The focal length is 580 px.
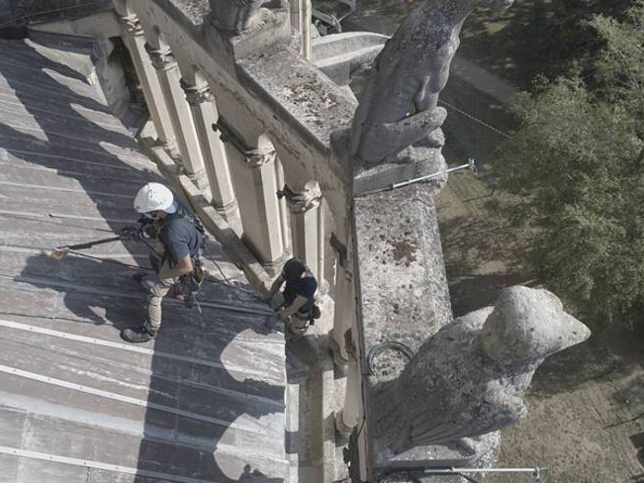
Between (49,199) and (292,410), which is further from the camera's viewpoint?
(292,410)

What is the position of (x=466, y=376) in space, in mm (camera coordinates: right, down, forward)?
(1127, 1054, 4501)

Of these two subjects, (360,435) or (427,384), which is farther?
(360,435)

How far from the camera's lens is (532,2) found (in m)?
28.3

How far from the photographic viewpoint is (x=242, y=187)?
11629 millimetres

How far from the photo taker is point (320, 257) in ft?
41.9

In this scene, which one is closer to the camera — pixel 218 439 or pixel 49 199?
pixel 218 439

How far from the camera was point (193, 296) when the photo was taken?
7.79 metres

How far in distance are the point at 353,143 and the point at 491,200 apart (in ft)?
51.3

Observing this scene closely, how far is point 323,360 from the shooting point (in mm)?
12304

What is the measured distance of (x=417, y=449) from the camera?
17.0 feet

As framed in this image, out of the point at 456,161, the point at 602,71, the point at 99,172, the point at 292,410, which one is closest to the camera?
the point at 99,172

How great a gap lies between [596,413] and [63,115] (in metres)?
15.8

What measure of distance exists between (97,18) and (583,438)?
16.9 m

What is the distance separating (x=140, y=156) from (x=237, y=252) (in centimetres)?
406

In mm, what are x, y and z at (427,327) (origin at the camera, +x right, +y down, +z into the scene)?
(1118, 903, 6091)

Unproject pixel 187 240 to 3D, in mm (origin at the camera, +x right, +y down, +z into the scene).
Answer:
(-1690, -18, 7262)

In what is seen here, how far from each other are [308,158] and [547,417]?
40.4 ft

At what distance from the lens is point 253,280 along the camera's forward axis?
13747 mm

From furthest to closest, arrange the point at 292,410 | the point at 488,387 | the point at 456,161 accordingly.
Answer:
the point at 456,161 > the point at 292,410 > the point at 488,387

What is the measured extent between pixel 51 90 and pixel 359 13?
2134 cm

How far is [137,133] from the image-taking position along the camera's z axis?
1683 centimetres

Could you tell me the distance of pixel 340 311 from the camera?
10.7m
